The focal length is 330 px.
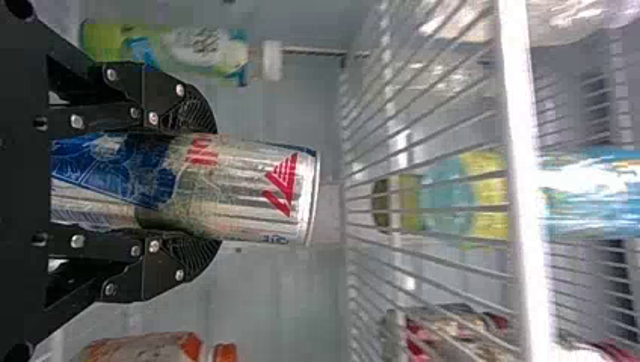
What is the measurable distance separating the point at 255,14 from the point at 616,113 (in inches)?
16.96

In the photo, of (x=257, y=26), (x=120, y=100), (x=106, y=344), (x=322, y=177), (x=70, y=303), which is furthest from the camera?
(x=322, y=177)

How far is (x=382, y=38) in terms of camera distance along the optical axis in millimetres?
320

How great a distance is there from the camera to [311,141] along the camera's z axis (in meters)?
0.480

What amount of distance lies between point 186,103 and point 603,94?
52.0cm

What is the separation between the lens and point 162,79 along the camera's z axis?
0.134m

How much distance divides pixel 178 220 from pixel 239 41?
21.9cm

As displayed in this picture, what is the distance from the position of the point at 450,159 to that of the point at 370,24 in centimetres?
22.2

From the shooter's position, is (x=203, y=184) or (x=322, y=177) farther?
(x=322, y=177)

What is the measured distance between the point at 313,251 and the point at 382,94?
0.249m

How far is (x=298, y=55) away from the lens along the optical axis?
46.9 cm

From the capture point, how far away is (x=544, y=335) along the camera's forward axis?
5.50 inches

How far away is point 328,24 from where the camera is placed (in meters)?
0.403

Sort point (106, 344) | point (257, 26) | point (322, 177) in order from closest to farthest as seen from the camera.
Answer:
1. point (106, 344)
2. point (257, 26)
3. point (322, 177)

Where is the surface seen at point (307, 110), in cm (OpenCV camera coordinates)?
(-2.6, -10.1, 48.3)

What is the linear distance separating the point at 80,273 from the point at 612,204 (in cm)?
29.0

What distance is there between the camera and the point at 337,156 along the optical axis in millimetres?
484

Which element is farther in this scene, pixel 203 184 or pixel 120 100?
pixel 203 184

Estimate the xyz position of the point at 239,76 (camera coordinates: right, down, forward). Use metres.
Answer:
(-0.085, -0.102, 0.322)

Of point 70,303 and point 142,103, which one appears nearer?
point 70,303

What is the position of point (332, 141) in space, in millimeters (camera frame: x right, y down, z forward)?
(11, -57, 485)

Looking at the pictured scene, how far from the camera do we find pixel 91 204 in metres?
0.152

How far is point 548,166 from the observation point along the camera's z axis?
8.42 inches
